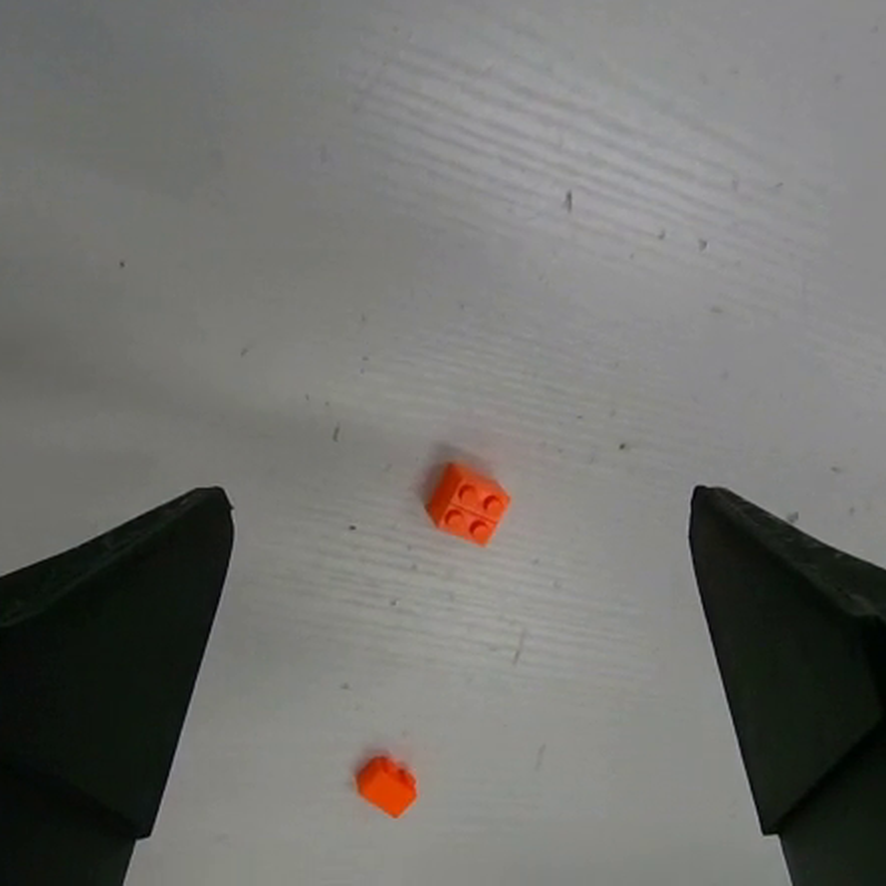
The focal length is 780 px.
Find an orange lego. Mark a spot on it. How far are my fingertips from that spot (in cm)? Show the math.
Where the fingertips would meet: at (454, 504), depth ≈ 14.9 cm
Orange lego: at (468, 502), depth ≈ 20.7 cm
Forward = object depth - fingertip depth = 20.7 - 14.9 = 5.8 cm
Right of the fingertips ≈ 0.1 cm
Down from the fingertips ≈ 0.6 cm
Total distance = √(forward² + right² + down²) = √(5.8² + 0.1² + 0.6²) = 5.8 cm
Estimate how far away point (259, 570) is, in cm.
20.9
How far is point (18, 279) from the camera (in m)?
0.17
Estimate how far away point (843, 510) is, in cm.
26.4
